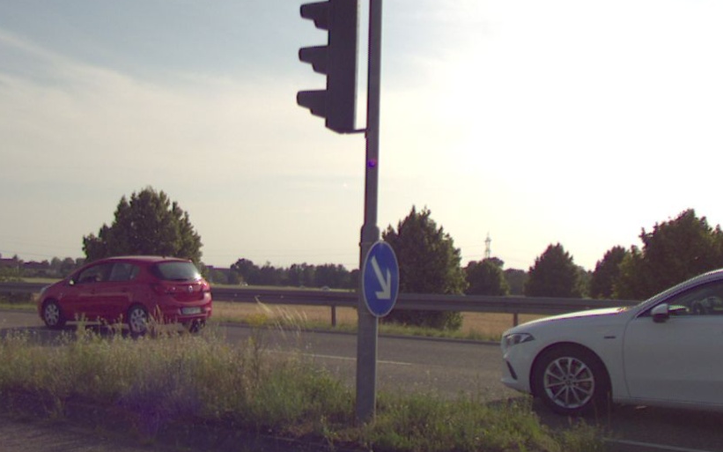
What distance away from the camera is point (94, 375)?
835cm

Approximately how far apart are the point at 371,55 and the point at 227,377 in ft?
9.51

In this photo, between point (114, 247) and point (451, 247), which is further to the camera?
point (451, 247)

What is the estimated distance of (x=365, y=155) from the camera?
7.12m

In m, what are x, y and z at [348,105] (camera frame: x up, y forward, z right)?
(0.96, 7.28, -0.13)

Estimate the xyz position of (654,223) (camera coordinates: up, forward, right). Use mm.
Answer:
(104, 45430, 13912)

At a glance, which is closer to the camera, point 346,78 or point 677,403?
point 346,78

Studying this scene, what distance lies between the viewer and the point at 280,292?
64.7 feet

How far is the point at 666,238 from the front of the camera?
146ft

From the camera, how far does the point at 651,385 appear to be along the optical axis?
324 inches

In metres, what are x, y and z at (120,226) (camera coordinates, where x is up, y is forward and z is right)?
(0.03, 35.20, -9.95)

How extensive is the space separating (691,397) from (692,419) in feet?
0.60

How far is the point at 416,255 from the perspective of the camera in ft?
123

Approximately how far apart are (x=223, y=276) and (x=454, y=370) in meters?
6.08

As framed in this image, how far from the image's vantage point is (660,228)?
1772 inches

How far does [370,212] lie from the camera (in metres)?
7.08

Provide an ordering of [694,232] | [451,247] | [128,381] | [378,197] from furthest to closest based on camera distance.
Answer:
[694,232] → [451,247] → [128,381] → [378,197]

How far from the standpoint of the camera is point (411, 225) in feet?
126

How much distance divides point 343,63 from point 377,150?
77cm

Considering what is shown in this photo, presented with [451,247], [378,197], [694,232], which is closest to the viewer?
[378,197]

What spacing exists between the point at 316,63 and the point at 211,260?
9.16 metres

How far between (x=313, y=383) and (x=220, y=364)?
0.89 m
